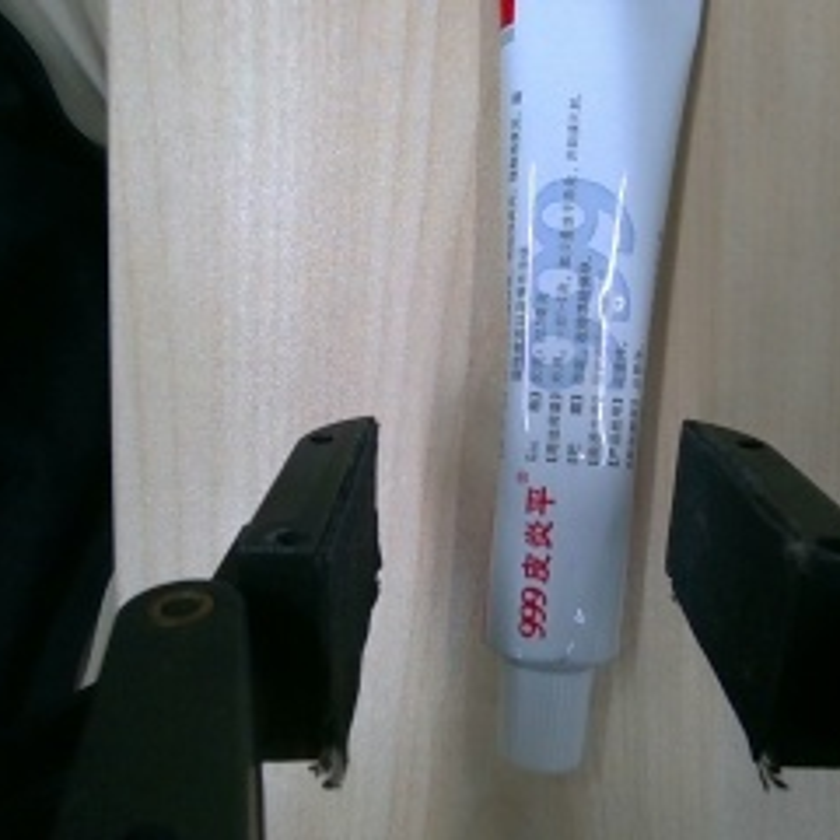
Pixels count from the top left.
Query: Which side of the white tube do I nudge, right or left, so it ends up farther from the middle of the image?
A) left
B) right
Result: A
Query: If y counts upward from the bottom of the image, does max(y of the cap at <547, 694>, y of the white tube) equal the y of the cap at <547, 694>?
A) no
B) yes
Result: A
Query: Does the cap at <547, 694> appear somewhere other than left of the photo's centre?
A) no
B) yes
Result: B
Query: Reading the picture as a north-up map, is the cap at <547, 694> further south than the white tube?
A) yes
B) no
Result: A
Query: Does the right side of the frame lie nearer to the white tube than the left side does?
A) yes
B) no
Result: A
